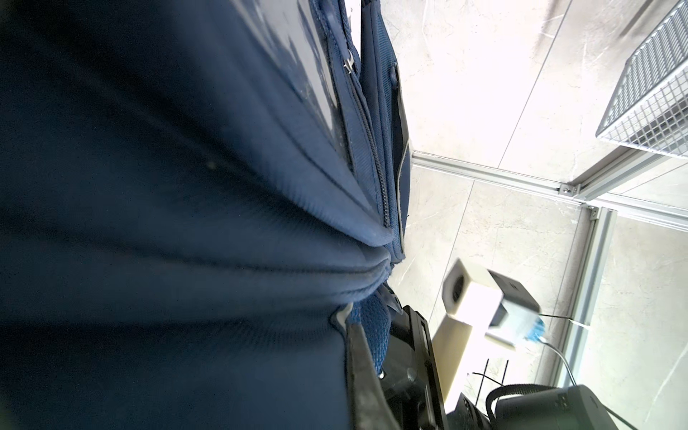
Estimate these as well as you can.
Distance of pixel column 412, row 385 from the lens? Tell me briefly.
Pixel column 412, row 385 has a depth from the camera of 15.5 cm.
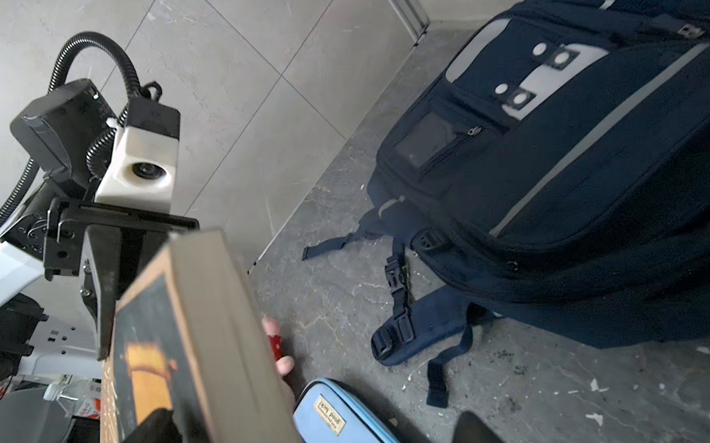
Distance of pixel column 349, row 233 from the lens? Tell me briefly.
Pixel column 349, row 233 has a depth from the camera of 60.3 cm.
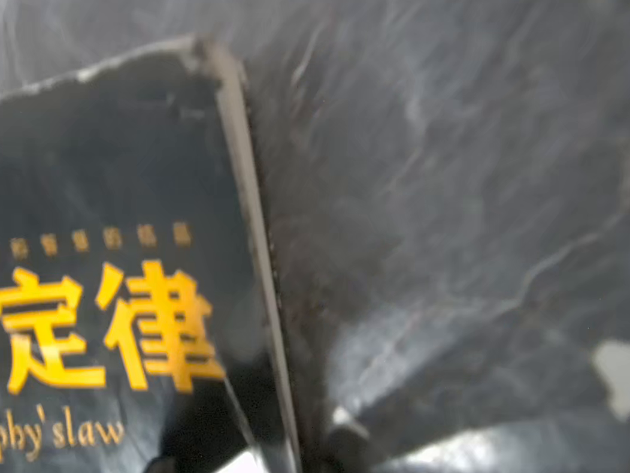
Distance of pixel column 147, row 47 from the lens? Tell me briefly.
Pixel column 147, row 47 has a depth from the camera of 8.1 cm.
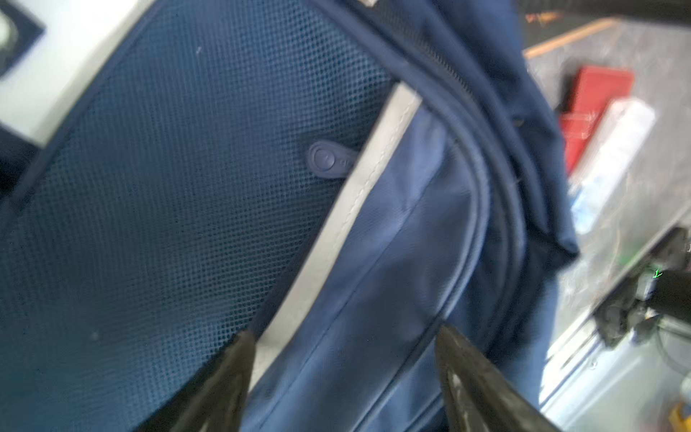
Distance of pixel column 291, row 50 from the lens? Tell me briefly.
Pixel column 291, row 50 has a depth from the camera of 9.2 cm.
